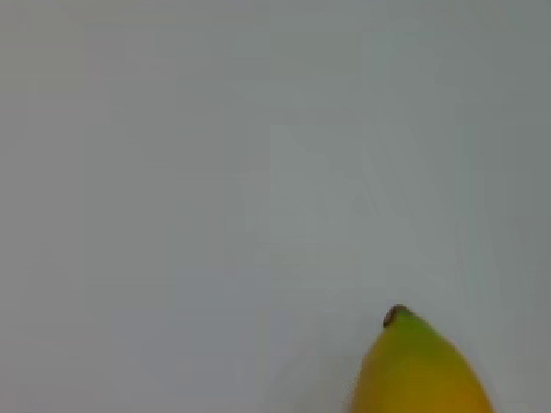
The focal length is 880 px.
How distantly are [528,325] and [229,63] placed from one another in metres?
0.137

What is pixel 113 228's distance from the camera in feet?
0.841

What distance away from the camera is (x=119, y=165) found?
274 mm

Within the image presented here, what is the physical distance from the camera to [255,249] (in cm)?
25.8

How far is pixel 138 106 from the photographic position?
0.293m

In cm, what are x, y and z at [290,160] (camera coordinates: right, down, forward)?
(0.5, -1.5, 28.5)

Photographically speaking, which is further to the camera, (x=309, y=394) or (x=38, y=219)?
(x=38, y=219)

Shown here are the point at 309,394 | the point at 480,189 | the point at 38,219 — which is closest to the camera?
the point at 309,394

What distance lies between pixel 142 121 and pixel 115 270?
6.3 centimetres

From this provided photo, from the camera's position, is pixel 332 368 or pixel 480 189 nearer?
pixel 332 368

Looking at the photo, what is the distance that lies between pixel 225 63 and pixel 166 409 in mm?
140

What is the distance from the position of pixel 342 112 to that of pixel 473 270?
0.245 ft

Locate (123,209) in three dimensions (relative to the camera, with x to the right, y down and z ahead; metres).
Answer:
(-0.045, 0.001, 0.262)

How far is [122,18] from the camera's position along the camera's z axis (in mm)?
323

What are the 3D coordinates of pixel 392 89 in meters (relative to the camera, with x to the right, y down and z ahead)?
(0.042, -0.042, 0.316)

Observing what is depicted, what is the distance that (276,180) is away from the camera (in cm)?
27.8

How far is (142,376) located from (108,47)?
13.5 cm

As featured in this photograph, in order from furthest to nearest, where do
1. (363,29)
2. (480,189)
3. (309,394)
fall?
1. (363,29)
2. (480,189)
3. (309,394)

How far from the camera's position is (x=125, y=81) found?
0.984ft

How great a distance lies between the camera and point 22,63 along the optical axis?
0.299 m

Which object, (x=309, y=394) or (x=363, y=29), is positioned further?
(x=363, y=29)

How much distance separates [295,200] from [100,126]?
0.222 feet

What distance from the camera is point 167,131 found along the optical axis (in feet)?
0.942
